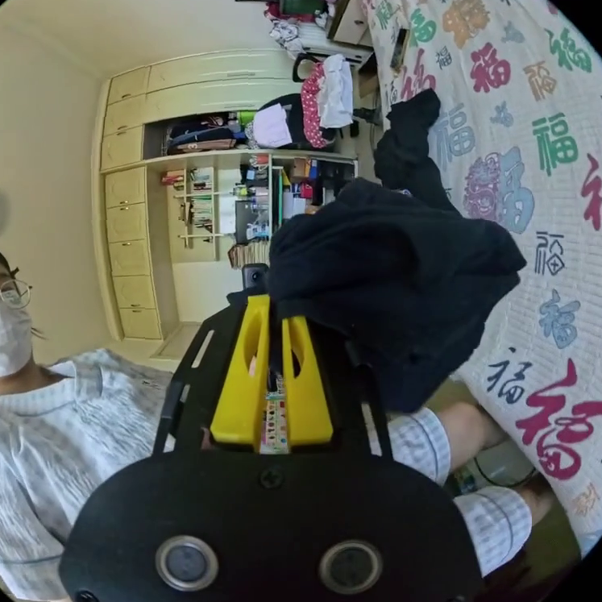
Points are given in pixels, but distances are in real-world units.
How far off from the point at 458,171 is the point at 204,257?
2.972 meters

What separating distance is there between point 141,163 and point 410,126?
265.0 centimetres

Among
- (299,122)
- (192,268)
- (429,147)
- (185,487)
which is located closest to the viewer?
(185,487)

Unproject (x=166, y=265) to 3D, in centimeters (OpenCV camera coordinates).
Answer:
(-180.0, -48.6, 268.8)

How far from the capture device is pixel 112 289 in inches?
89.71

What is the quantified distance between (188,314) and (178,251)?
95.8 cm

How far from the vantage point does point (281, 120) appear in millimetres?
1543

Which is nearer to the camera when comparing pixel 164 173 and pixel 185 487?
pixel 185 487

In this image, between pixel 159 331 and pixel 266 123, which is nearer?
pixel 266 123

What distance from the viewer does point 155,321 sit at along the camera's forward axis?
255.2cm

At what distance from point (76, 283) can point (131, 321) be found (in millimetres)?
915

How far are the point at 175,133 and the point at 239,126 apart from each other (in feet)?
2.528

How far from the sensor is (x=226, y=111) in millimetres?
1866

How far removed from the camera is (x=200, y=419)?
0.059 metres

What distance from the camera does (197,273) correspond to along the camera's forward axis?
115.48 inches

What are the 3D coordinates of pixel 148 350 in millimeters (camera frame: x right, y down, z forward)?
(-1887, 620, 2384)

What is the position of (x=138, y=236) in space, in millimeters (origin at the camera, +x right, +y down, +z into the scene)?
(-1906, -780, 2182)

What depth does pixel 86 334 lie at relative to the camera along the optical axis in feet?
6.237

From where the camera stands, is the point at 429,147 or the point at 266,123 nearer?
the point at 429,147

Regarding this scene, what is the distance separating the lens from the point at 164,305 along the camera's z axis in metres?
2.692

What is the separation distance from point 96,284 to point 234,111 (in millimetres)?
2645

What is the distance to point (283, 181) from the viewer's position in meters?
2.435

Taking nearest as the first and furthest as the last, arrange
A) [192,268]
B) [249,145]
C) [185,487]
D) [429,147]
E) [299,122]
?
[185,487], [429,147], [299,122], [249,145], [192,268]
